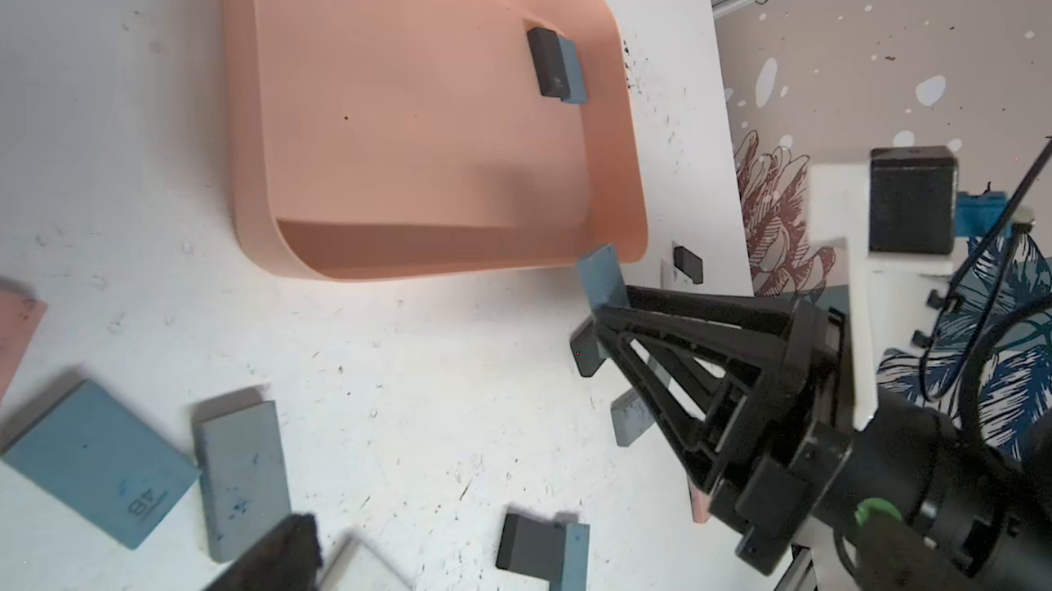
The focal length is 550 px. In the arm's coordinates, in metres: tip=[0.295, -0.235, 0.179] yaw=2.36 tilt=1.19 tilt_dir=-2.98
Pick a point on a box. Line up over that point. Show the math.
Box: at (244, 86)
Going straight down, the gripper lands at: (183, 504)
Offset right in the picture ≈ -0.019 m (as if seen from straight overhead; perspective puts the point's pixel right of the landing spot)
Offset up in the picture ≈ 0.131 m
Picture right, in the arm's axes = (cos(yaw), sin(yaw)) = (cos(2.36), sin(2.36)) = (-0.710, 0.704)
Picture up, in the arm's axes = (-sin(yaw), cos(yaw)) = (-0.704, -0.710)
Move = offset right · picture right + offset up · picture up = -0.019 · (-0.710, 0.704) + 0.131 · (-0.704, -0.710) = (-0.079, -0.106) m
Target = tip + move = (0.295, -0.235) + (-0.079, -0.106) = (0.216, -0.341) m
Length of the move = √((-0.079)² + (-0.106)²) = 0.132 m
Already lined up (within 0.02 m)? 0.132 ≥ 0.02, so no
